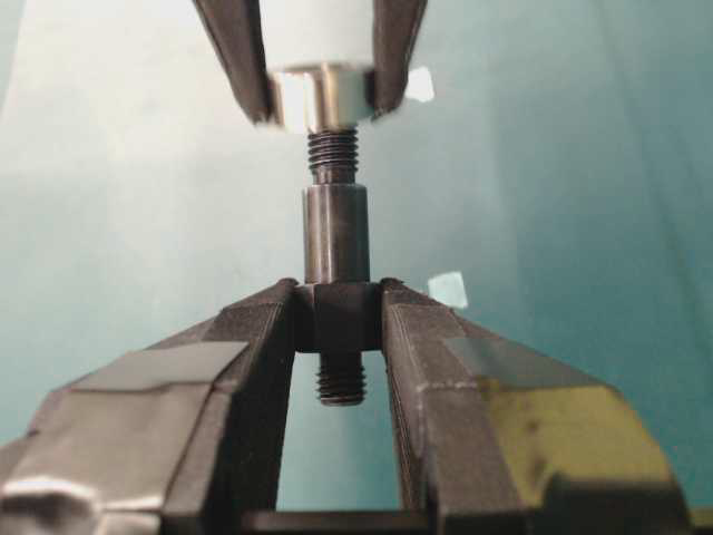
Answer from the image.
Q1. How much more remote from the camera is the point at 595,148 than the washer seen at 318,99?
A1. I'd say 4.5 inches.

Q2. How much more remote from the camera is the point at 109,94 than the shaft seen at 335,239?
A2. I'd say 5.5 inches.

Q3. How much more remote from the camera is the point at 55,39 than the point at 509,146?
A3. I'd say 2.3 inches.

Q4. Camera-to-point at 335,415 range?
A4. About 9.2 inches.

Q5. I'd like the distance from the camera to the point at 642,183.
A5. The point at 642,183 sits about 9.7 inches away.

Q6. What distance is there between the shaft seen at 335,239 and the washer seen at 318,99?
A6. Estimated: 1.3 inches.

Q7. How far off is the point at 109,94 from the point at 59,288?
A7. Approximately 3.4 inches.

